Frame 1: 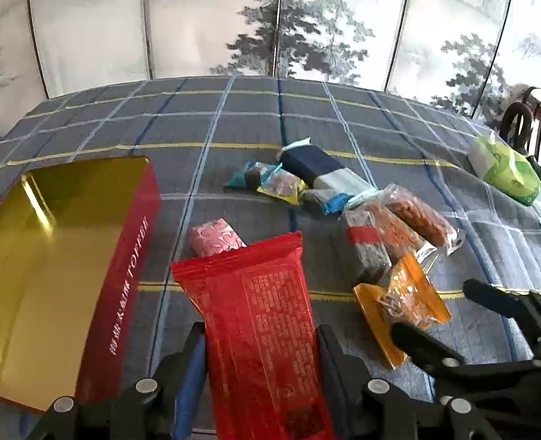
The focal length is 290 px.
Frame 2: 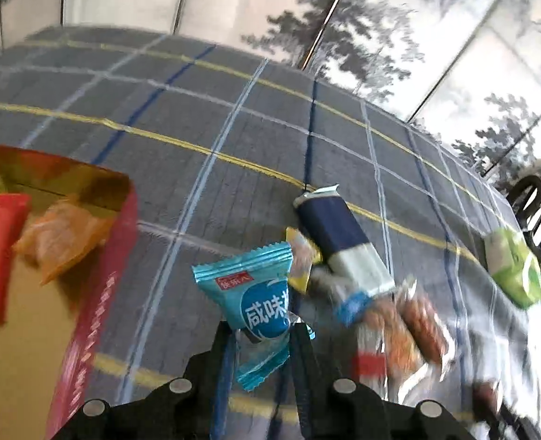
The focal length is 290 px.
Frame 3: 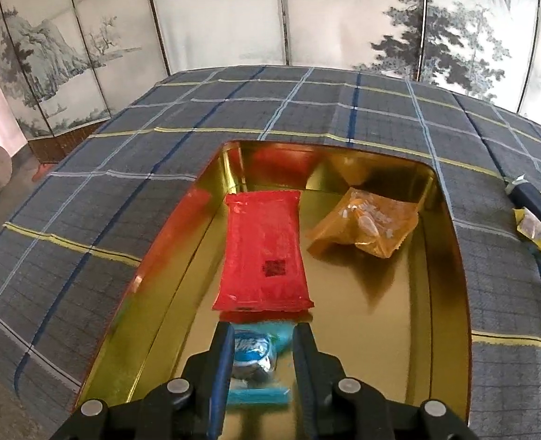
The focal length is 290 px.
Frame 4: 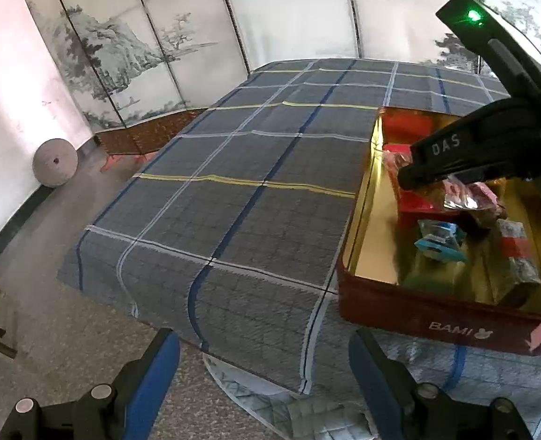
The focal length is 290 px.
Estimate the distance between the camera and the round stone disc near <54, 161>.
roughly 210.2 centimeters
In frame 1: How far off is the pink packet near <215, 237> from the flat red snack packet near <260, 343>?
roughly 13.0 centimeters
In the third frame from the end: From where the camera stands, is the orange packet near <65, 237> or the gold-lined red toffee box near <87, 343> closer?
the gold-lined red toffee box
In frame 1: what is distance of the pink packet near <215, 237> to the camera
roughly 22.3 centimeters
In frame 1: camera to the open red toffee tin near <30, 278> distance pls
roughly 20.6 centimeters
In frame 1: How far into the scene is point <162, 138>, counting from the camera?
roughly 38.2 centimeters
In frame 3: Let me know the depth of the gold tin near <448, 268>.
roughly 15.1 centimeters
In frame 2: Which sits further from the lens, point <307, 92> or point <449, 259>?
point <307, 92>
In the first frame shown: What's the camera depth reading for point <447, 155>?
roughly 43.7 centimeters
